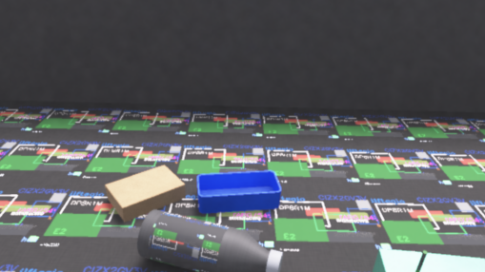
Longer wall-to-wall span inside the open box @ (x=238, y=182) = 4.6 inches
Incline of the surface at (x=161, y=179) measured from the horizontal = 0 deg
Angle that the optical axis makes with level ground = 28 deg
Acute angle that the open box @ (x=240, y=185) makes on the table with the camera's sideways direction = 8 deg
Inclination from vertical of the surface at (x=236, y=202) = 0 deg
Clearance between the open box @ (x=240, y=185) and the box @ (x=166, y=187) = 0.7 inches
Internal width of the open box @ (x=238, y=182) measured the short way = 2.1 inches
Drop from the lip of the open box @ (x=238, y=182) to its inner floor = 1.1 inches
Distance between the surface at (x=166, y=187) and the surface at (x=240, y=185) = 4.6 inches
